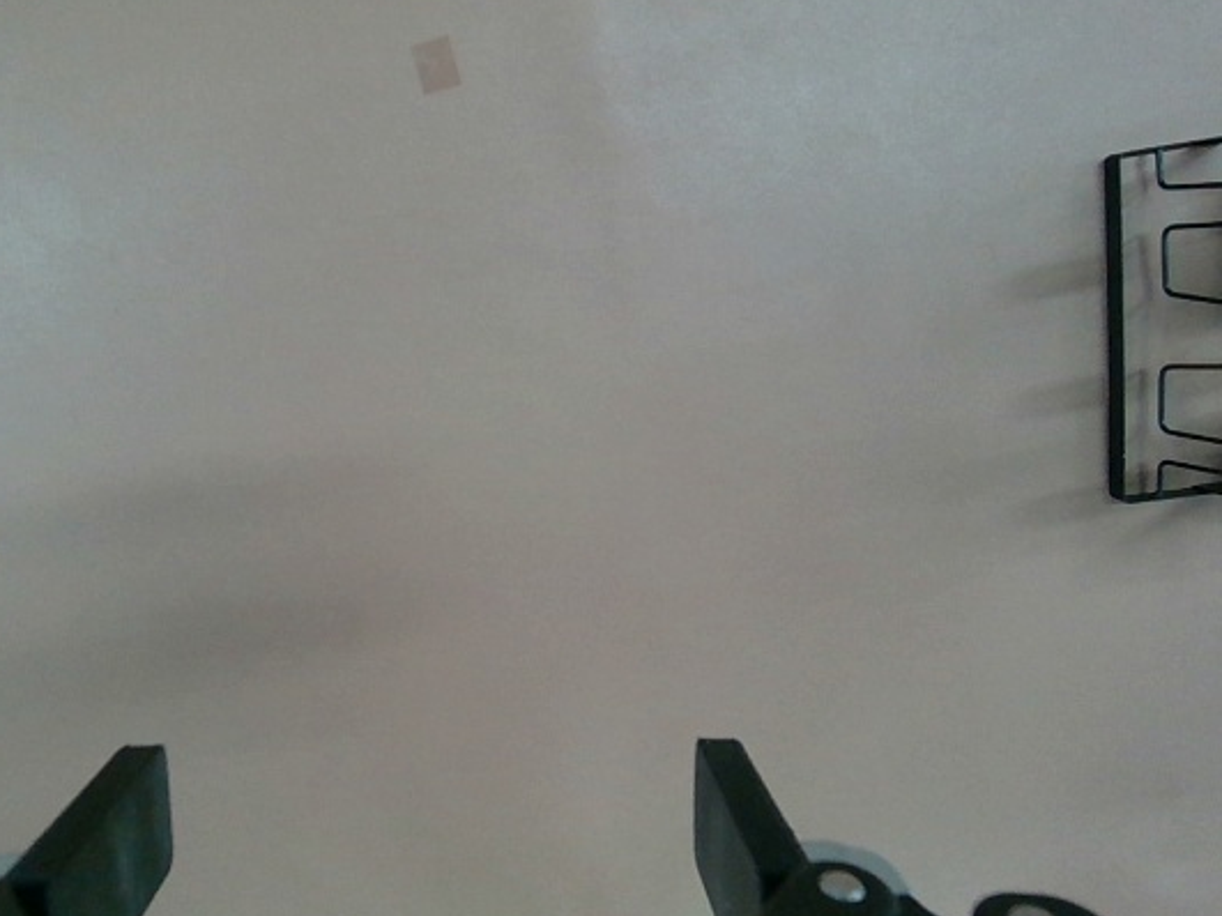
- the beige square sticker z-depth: 21.2 inches
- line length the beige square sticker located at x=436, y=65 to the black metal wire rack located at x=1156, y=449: 20.8 inches
